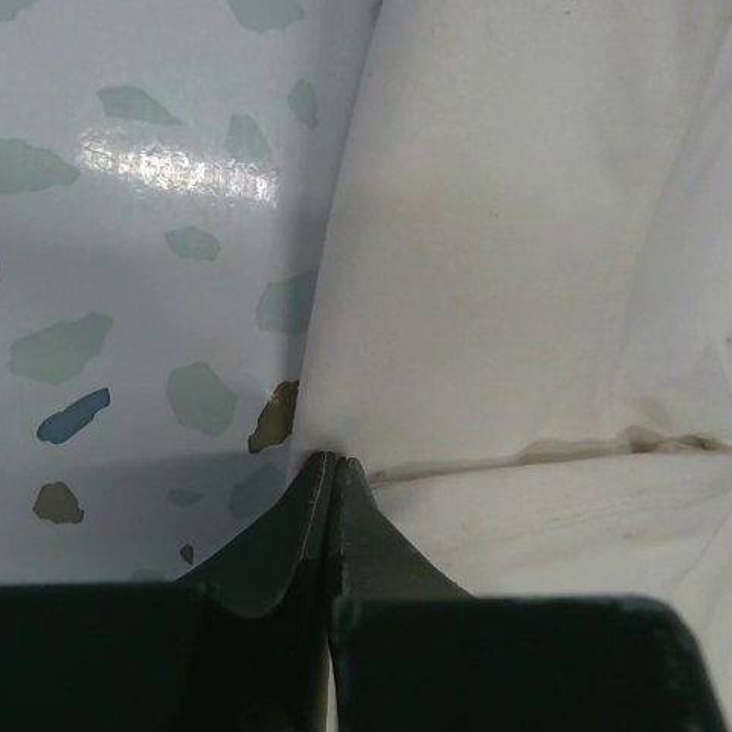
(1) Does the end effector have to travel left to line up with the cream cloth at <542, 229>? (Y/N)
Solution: N
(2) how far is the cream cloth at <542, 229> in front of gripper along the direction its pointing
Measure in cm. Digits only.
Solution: 6
